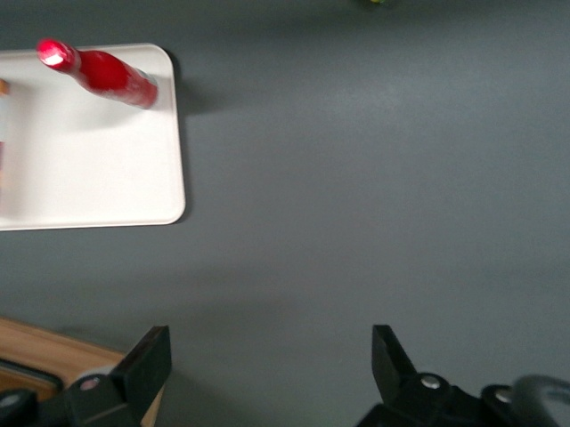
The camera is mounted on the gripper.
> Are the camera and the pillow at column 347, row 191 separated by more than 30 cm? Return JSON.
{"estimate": null}
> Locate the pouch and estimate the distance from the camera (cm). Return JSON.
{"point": null, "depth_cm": null}
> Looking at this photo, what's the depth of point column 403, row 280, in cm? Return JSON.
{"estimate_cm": 54.9}
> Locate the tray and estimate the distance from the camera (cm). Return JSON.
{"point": [107, 178], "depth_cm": 53.9}
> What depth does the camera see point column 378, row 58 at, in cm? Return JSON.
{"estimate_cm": 50.4}
